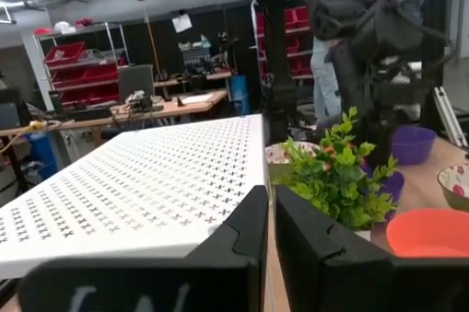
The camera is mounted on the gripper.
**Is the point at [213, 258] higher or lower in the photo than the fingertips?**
Lower.

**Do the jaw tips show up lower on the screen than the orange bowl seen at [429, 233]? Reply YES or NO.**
NO.

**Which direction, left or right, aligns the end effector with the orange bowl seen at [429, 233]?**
Right.

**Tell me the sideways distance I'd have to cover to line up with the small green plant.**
Right 2.6 inches.

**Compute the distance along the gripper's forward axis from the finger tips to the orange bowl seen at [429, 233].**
7.8 inches.

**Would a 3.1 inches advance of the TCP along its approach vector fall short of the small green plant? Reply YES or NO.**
YES.

